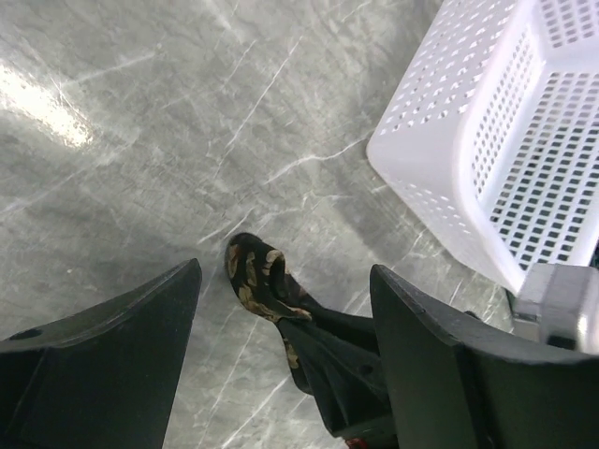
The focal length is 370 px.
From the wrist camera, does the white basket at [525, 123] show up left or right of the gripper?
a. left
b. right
b.

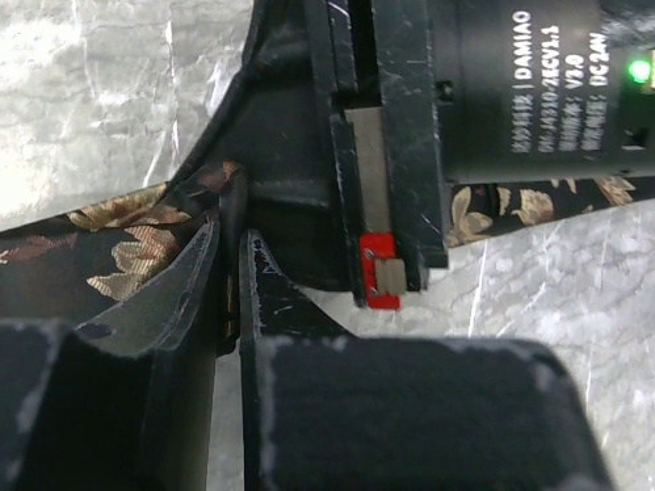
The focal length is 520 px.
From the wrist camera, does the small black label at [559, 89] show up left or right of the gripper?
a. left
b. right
b.

